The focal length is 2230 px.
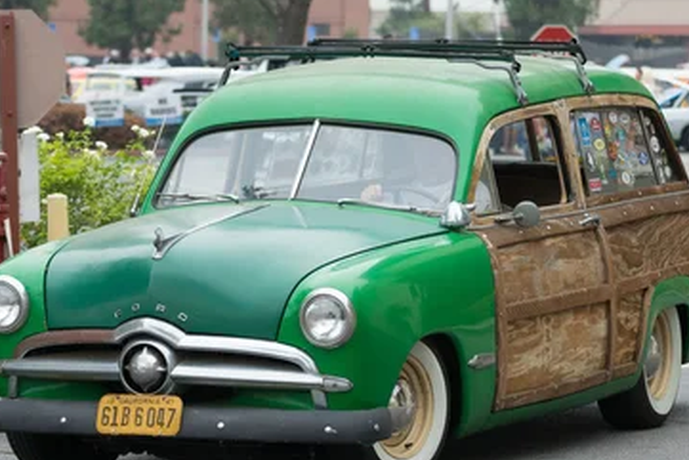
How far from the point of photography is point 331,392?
27.0 feet

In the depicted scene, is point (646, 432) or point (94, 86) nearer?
point (646, 432)

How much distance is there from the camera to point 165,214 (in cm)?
948

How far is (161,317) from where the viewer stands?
839 centimetres

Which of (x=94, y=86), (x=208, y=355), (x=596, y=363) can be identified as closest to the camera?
(x=208, y=355)

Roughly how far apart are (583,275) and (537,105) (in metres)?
0.81

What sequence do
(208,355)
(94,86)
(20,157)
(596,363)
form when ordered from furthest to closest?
1. (94,86)
2. (20,157)
3. (596,363)
4. (208,355)

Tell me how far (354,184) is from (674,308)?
87.0 inches

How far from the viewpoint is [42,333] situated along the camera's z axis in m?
8.68

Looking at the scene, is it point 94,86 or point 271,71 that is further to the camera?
point 94,86

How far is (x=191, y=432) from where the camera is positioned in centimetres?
825

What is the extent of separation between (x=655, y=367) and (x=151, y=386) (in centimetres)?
323

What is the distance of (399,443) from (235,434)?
2.75 feet

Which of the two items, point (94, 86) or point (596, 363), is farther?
point (94, 86)

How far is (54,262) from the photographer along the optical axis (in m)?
8.82

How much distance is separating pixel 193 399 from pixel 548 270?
6.16ft

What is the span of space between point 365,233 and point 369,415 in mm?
866

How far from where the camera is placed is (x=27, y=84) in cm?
1184

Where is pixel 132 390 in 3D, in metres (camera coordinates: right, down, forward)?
(-0.80, 0.61, 8.44)

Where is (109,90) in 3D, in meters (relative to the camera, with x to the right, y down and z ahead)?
(-4.58, -2.72, 43.56)

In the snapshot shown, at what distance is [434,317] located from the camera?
8.62m

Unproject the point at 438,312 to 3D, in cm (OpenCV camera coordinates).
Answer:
(36, 32, 865)

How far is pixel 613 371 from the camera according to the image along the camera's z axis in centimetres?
1002
